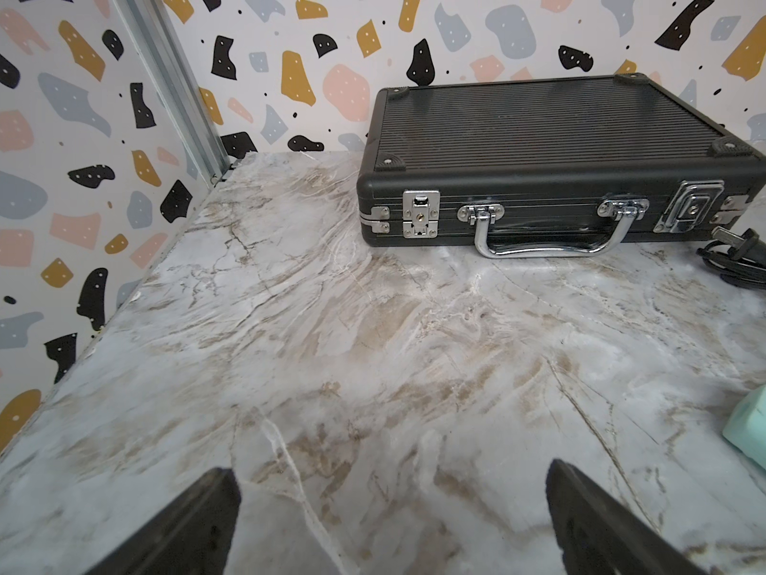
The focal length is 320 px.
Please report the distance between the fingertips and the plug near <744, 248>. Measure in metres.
0.277
